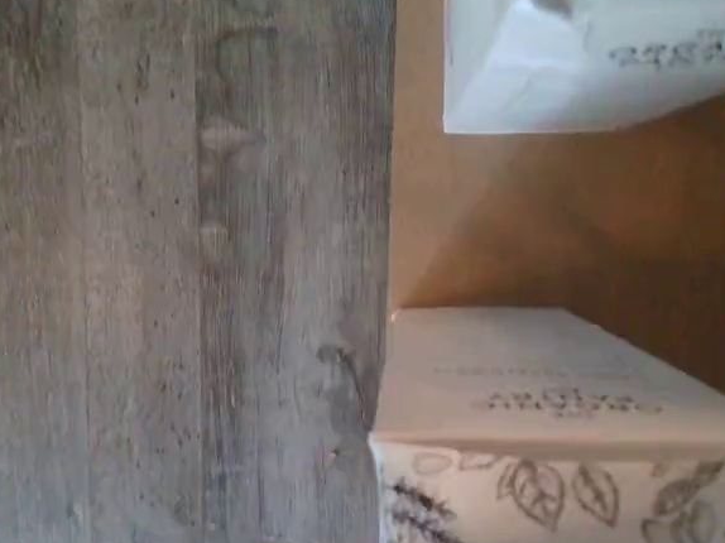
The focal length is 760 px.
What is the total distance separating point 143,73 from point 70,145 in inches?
1.92

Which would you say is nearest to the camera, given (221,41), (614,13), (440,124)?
(614,13)

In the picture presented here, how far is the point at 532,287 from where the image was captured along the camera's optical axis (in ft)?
0.953

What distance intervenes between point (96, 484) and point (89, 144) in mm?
166

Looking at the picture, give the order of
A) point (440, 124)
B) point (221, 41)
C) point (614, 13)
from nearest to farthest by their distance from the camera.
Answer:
point (614, 13) → point (440, 124) → point (221, 41)

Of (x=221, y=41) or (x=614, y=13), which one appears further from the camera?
(x=221, y=41)

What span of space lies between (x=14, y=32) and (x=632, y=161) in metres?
0.282

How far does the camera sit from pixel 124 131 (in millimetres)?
363

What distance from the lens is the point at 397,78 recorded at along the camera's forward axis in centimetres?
28.8

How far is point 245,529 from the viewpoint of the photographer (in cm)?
37.8

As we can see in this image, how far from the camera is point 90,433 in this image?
1.234ft

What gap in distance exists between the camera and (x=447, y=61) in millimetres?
251

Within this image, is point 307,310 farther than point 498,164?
Yes

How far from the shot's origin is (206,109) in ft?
1.184

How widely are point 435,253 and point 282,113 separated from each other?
0.381 ft

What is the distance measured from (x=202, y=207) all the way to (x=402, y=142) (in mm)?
120

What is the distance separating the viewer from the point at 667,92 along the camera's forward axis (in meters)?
0.172

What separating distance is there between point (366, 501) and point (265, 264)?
0.127 metres

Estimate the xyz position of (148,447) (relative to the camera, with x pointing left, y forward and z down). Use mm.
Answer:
(106, 376, 87)

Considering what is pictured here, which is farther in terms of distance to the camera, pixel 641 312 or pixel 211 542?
pixel 211 542

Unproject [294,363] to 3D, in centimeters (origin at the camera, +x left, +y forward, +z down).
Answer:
(3.3, 37.0, 4.5)

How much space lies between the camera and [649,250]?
0.286 m

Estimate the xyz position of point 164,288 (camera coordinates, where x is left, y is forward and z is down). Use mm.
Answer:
(96, 369, 8)
